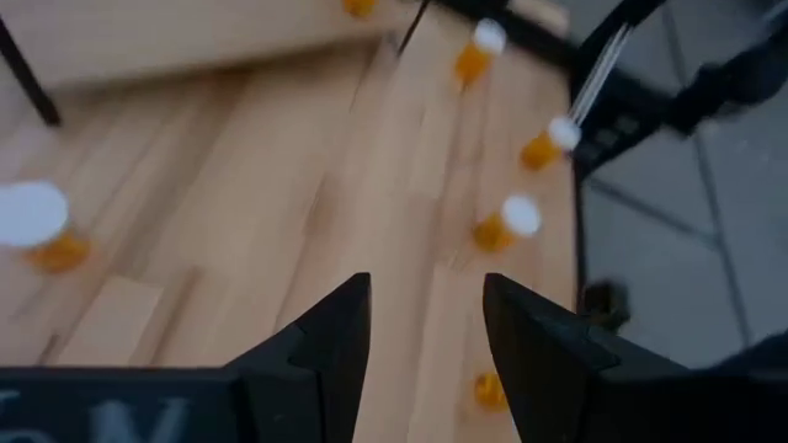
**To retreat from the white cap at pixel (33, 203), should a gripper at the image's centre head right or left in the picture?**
right

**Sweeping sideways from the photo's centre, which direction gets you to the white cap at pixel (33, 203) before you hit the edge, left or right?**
left

